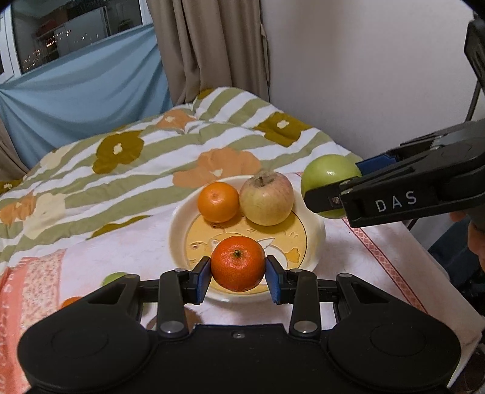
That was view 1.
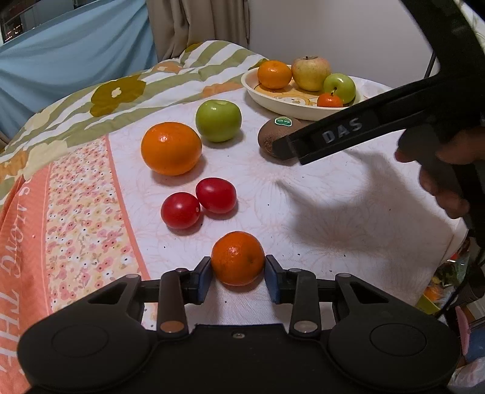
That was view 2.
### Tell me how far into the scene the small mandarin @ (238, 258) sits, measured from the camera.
around 13.3 centimetres

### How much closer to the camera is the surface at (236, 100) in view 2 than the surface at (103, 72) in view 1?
65.7 centimetres

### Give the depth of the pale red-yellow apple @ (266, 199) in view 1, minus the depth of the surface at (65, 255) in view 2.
9.8 centimetres

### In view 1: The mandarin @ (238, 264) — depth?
around 13.2 centimetres

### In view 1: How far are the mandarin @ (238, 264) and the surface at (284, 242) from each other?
around 16.8 centimetres

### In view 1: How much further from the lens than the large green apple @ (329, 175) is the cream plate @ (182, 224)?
around 15.1 centimetres

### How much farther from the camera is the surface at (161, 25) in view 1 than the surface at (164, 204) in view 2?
64.5 centimetres

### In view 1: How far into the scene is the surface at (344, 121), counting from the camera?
around 92.1 centimetres

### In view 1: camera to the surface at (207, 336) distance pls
around 5.9 centimetres

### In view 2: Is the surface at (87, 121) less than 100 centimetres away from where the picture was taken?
yep

